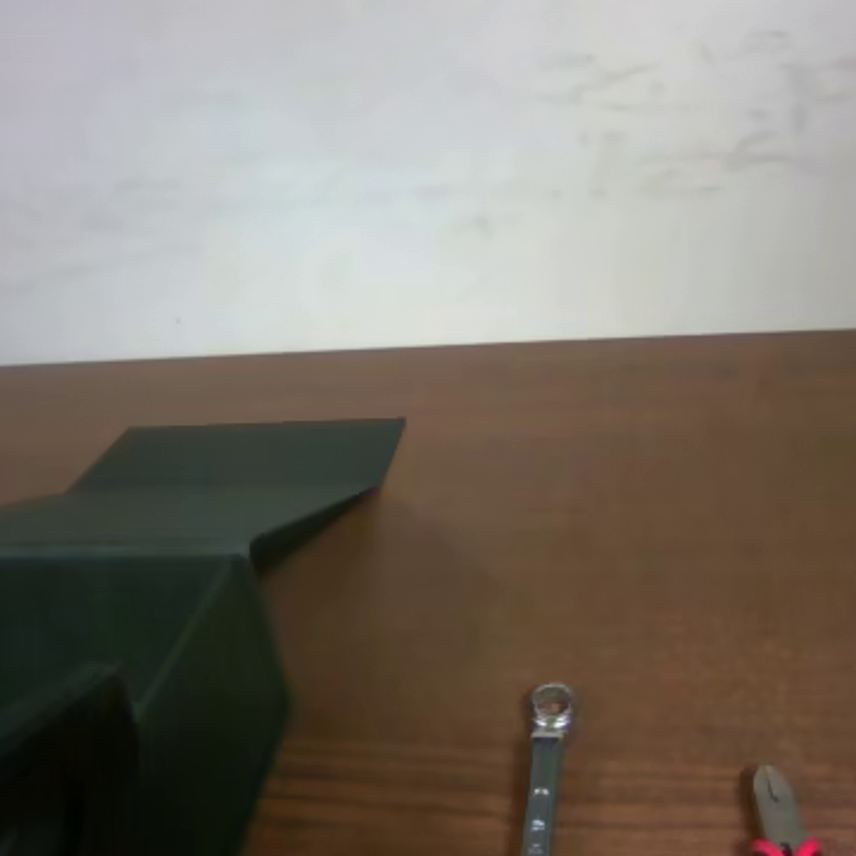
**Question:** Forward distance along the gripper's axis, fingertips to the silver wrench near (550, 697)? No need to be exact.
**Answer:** 18 centimetres.

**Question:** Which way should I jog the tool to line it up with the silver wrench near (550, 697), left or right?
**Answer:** Right.

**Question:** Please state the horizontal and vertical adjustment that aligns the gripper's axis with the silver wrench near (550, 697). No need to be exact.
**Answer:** 2 centimetres right / 17 centimetres down.

